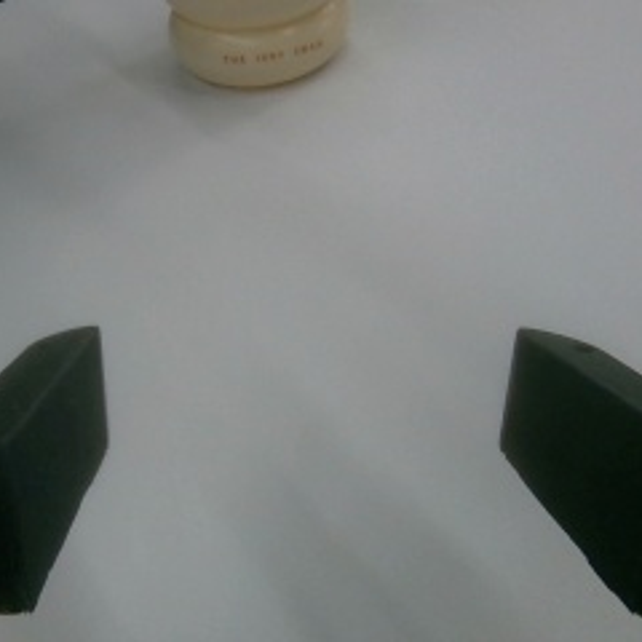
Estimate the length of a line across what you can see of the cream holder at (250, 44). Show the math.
True span ~ 9.1 cm
Opposite edges: (175, 44), (341, 44)
Span in pixels = 341 - 175 = 166 px
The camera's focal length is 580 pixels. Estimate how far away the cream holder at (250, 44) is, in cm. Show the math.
Depth = focal length * true span / span in pixels = 580 * 9.1 / 166 = 31.8 cm
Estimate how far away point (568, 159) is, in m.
0.255
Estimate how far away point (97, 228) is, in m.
0.263
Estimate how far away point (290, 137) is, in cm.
28.9
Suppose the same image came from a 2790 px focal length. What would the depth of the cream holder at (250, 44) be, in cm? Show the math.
Depth = focal length * true span / span in pixels = 2790 * 9.1 / 166 = 152.9 cm
